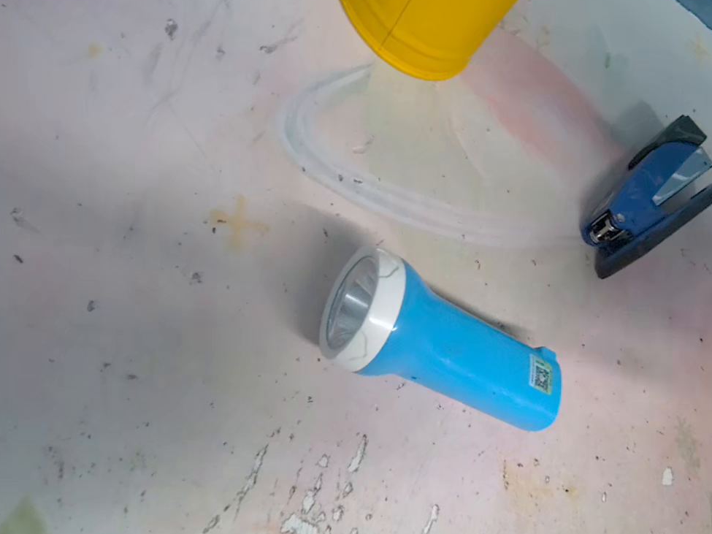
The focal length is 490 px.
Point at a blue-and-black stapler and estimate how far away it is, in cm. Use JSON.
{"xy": [627, 227], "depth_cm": 29.5}
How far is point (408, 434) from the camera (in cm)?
22.8
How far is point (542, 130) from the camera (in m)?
0.316
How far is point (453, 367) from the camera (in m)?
0.208
